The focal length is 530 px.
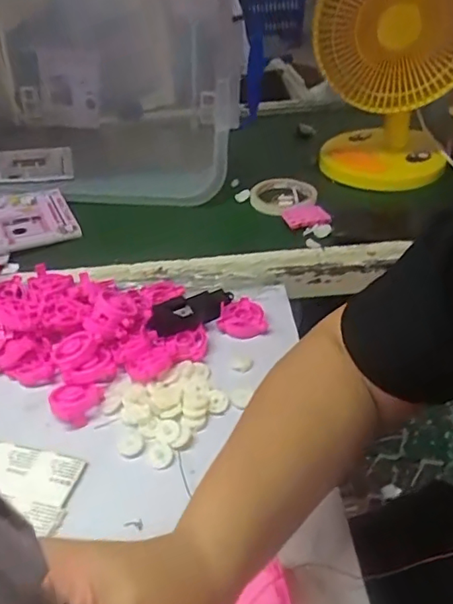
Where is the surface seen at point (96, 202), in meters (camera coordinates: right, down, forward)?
(-0.206, -0.157, 0.833)

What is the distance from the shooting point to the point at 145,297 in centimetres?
62.8

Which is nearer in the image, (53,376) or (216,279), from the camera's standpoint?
(53,376)

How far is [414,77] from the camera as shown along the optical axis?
0.74 metres

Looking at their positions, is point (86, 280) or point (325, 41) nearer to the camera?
point (86, 280)

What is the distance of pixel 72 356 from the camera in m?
0.54

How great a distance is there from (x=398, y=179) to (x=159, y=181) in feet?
1.19

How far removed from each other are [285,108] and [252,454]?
90.3 cm

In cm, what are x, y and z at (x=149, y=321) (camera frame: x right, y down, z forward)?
(-8.6, 2.1, 58.6)

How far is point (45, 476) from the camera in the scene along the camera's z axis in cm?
45.8

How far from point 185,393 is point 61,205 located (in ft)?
1.41

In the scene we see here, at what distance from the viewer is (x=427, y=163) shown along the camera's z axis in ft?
2.76

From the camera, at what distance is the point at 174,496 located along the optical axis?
44.8cm

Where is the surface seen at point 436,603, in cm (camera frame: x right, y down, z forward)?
(15.1, 21.8, 39.2)

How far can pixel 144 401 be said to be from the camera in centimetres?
51.0

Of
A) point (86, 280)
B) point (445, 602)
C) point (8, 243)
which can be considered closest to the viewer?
point (445, 602)

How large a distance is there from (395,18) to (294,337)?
43.8 centimetres

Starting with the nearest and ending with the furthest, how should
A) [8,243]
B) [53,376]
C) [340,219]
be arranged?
[53,376]
[8,243]
[340,219]

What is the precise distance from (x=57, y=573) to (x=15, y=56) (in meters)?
1.25

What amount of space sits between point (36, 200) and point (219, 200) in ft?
0.93

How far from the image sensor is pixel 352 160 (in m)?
0.85

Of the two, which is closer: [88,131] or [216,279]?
[216,279]

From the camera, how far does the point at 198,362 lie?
0.56m
